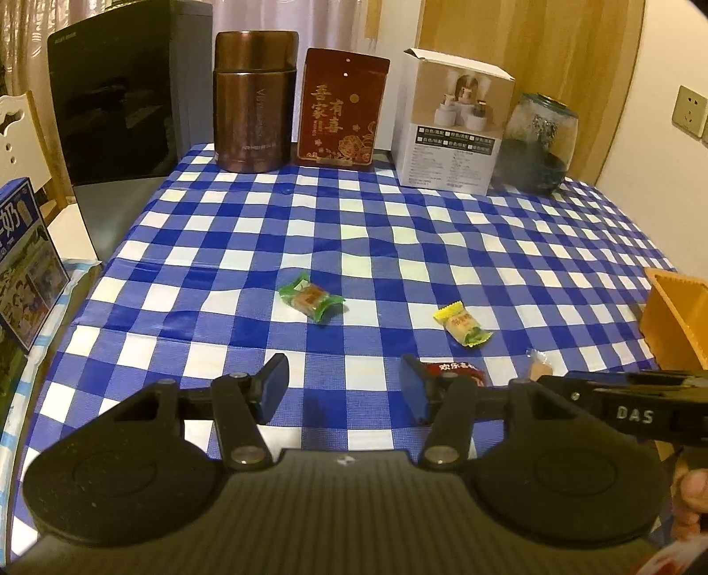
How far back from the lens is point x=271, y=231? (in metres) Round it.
The camera is 0.32 m from point x=271, y=231.
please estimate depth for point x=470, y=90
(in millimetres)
Depth: 341 mm.
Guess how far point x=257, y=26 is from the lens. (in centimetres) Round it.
Somewhere near 98 cm.
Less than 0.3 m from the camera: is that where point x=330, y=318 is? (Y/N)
Y.
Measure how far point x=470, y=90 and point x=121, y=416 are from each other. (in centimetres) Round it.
Best guess: 44 cm.
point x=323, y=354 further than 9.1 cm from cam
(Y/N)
Y.
